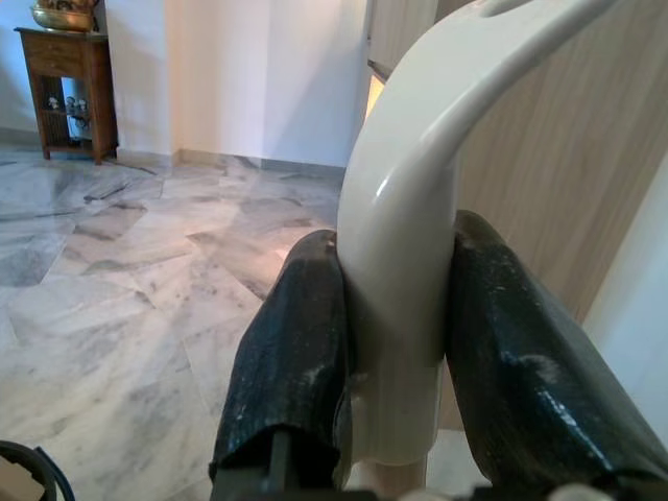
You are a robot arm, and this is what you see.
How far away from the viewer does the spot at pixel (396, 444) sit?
9.5 cm
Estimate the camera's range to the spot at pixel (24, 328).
118.7 cm
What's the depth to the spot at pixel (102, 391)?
102.3 cm
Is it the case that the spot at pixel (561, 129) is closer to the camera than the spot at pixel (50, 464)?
no
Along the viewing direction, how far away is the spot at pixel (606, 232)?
82.4 cm
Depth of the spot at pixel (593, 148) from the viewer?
75.1 cm
